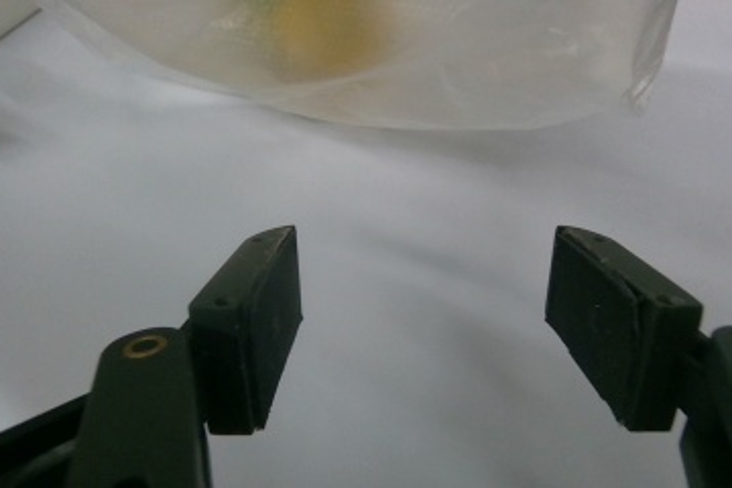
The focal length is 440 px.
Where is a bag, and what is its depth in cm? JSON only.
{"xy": [377, 62], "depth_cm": 21.9}
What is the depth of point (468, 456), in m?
0.122
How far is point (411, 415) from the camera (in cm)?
13.0
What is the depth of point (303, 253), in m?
0.170
